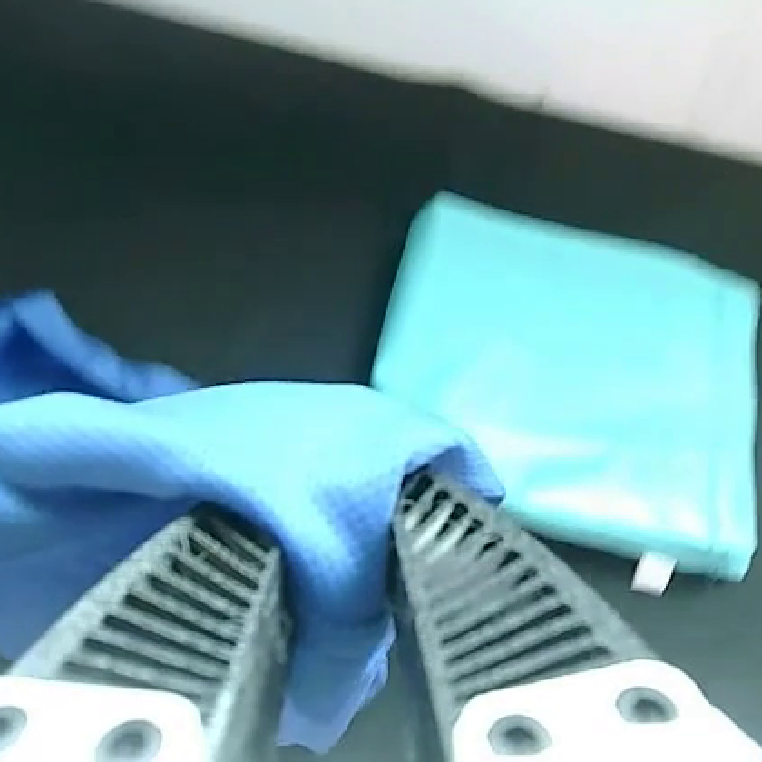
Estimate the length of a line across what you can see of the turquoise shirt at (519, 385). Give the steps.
Real size ≈ 17.5 cm
Endpoints: (378, 349), (754, 445)
Size in the image = √((754 − 378)² + (445 − 349)²) = 388 px
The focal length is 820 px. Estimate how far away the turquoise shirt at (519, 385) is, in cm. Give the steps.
Depth = focal length × real size ÷ size in the image = 820 × 17.5 ÷ 388 = 37.0 cm
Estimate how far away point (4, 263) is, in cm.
36.0
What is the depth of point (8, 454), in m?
0.12
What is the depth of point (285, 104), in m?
0.44
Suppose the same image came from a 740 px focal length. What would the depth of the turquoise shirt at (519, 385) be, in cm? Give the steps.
Depth = focal length × real size ÷ size in the image = 740 × 17.5 ÷ 388 = 33.4 cm
